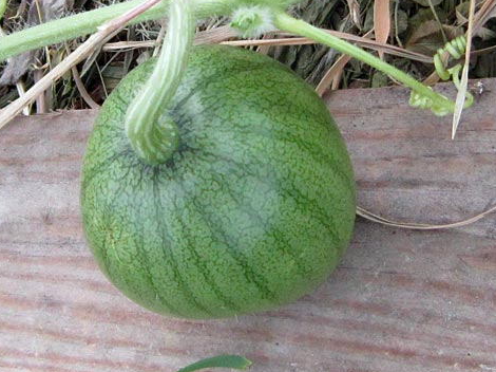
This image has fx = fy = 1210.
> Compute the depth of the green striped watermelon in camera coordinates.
Approx. 453 mm
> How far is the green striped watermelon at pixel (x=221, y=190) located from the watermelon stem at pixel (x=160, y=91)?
Approx. 56 mm
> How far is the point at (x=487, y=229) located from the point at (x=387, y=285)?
Approx. 47 mm
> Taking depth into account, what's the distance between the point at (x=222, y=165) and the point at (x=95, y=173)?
Approx. 55 mm
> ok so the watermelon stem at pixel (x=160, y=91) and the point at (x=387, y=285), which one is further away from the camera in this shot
The point at (x=387, y=285)
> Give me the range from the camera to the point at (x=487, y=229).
Approx. 489 mm
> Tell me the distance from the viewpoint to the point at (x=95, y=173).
Approx. 478 mm
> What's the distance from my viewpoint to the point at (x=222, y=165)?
Approx. 455 mm
